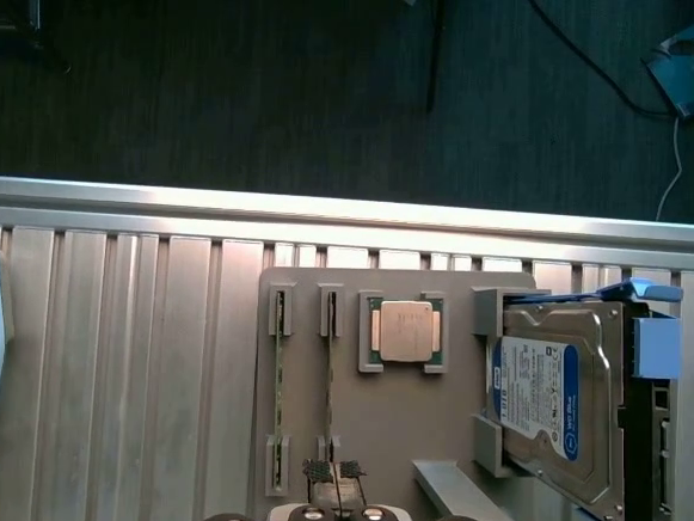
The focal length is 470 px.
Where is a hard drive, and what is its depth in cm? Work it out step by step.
Pixel: (583, 423)
Edges: (579, 302), (579, 506)
Size in pixels = 506 - 302 = 204 px
True size ≈ 10.1 cm
Depth = focal length * true size / size in pixels = 470 * 10.1 / 204 = 23.3 cm
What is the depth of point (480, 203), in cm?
123.1
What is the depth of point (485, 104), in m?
1.252
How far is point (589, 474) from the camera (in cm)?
22.3
